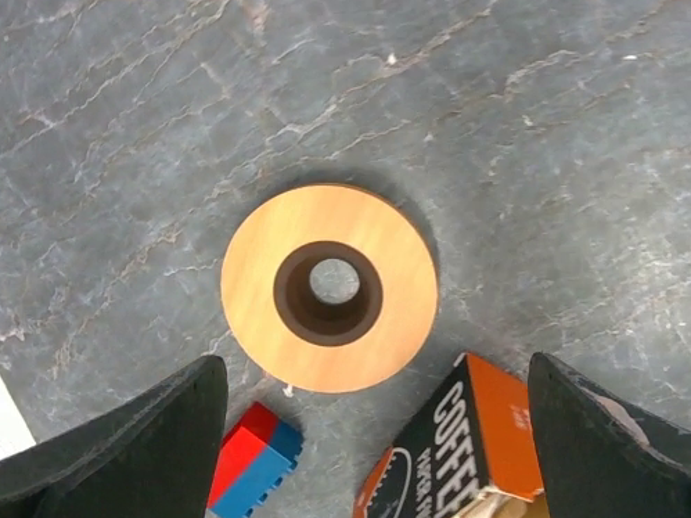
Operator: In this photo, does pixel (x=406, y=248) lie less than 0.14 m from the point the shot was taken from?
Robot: Nope
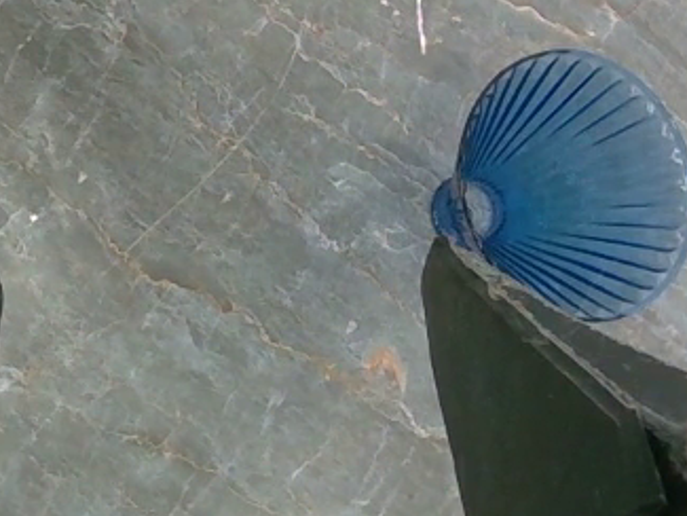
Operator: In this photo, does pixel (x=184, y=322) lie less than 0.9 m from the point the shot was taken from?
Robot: Yep
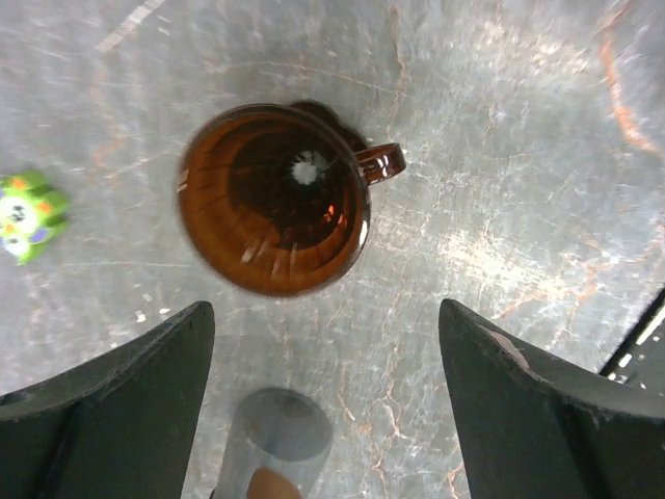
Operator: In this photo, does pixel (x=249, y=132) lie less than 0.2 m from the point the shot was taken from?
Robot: Nope
